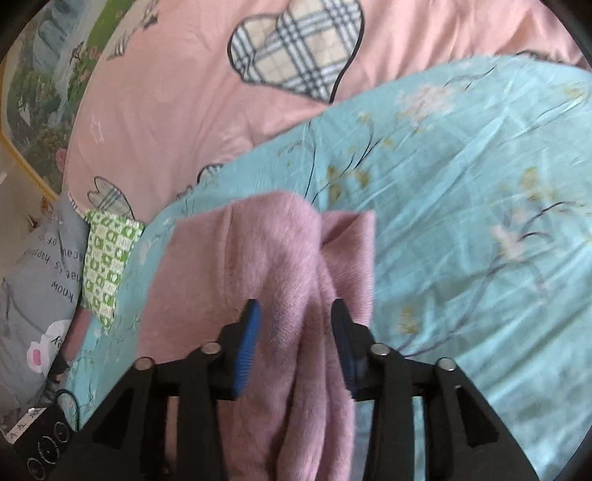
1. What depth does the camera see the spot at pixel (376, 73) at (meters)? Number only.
0.240
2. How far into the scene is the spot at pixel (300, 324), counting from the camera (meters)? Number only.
0.122
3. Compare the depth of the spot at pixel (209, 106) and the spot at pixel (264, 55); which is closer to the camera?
spot at pixel (264, 55)
